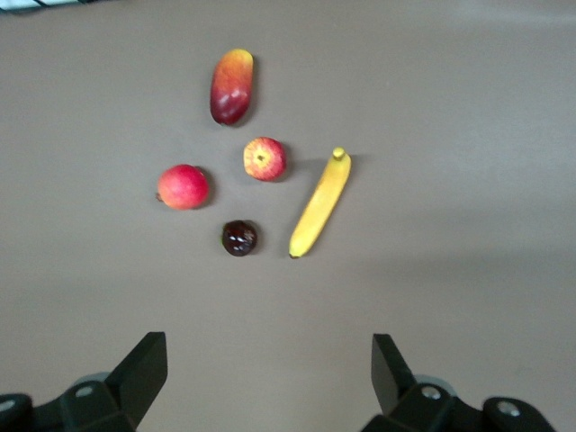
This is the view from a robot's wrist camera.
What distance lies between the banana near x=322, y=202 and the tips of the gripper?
40.3 centimetres
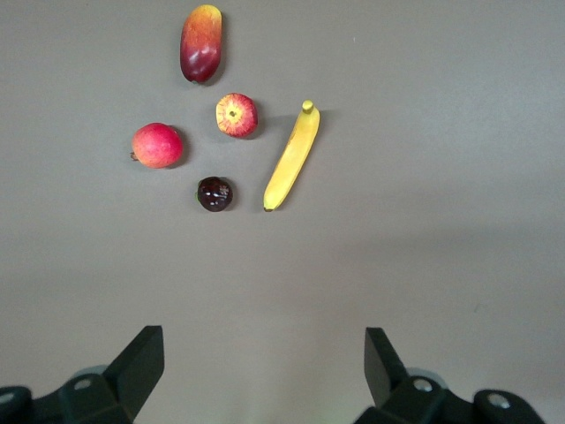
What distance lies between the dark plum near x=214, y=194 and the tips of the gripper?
43.5 centimetres
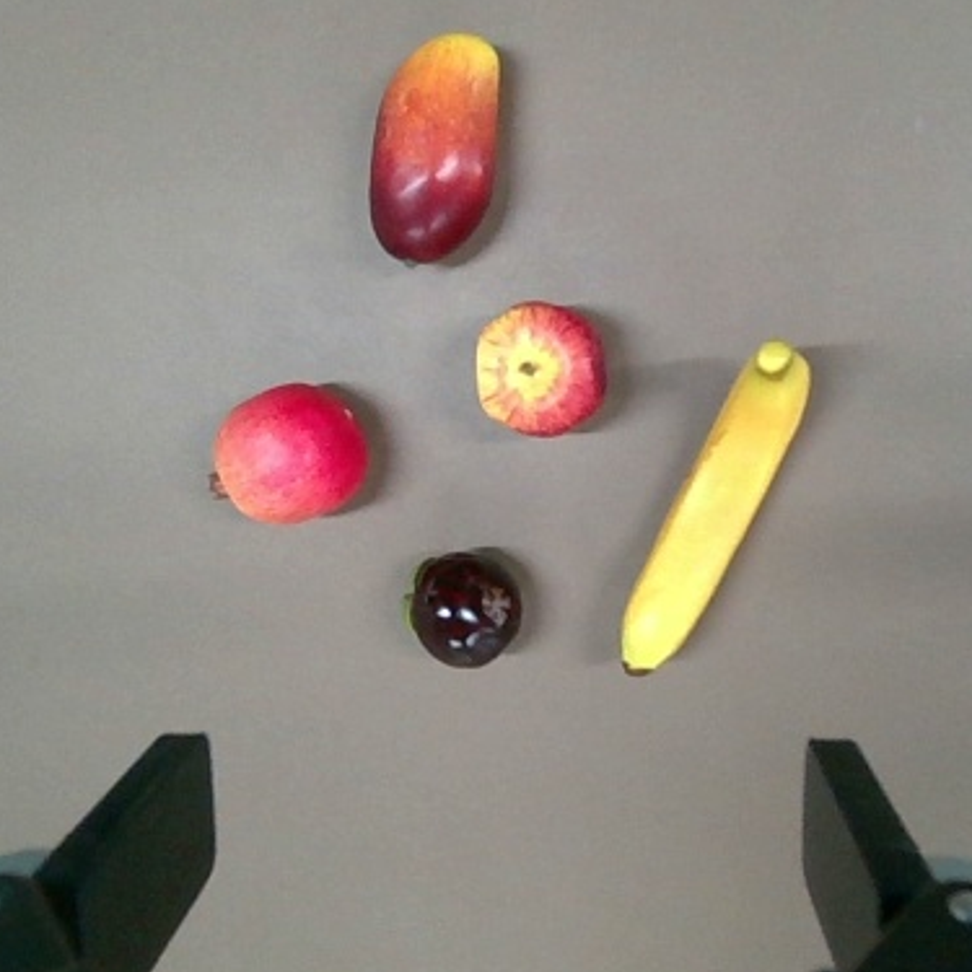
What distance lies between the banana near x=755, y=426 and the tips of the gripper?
35.4 centimetres
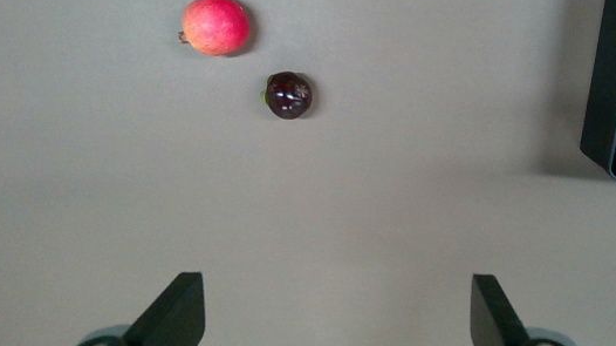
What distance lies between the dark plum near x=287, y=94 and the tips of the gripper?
42.4 centimetres
